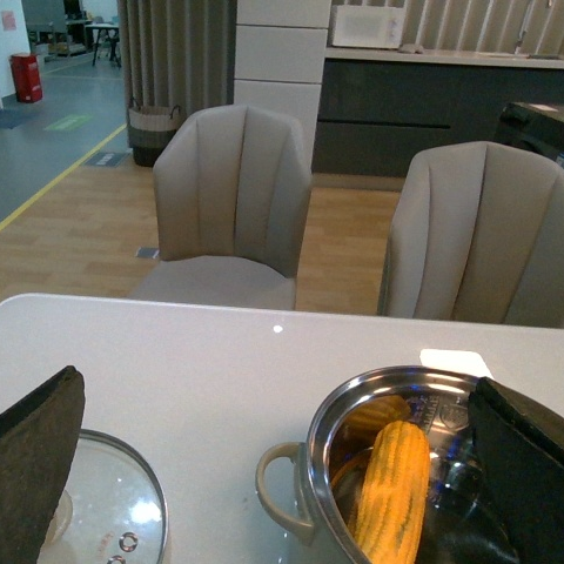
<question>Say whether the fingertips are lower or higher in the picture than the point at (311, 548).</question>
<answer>Higher</answer>
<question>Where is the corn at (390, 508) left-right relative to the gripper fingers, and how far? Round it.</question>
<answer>5 inches to the right</answer>
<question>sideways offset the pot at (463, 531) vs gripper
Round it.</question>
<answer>8 inches to the right</answer>
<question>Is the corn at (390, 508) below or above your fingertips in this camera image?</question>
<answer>Below</answer>
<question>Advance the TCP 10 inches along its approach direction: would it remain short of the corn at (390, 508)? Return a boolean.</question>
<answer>False</answer>
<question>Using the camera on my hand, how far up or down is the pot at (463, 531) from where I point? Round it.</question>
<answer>12 inches down</answer>
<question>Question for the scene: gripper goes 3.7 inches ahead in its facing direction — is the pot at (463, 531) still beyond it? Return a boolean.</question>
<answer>True</answer>
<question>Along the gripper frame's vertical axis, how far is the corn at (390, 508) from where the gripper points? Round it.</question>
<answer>10 inches down</answer>
